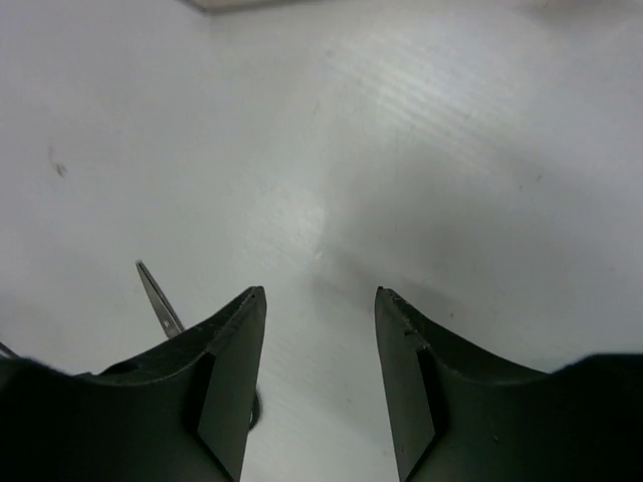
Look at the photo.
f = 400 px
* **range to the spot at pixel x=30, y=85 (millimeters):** 225
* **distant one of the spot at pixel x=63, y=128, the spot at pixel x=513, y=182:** spot at pixel x=63, y=128
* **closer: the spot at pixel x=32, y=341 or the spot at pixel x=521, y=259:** spot at pixel x=521, y=259
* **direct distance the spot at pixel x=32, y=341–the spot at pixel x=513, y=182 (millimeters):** 311
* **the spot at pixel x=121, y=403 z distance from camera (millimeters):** 48
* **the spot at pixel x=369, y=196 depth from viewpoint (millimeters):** 192
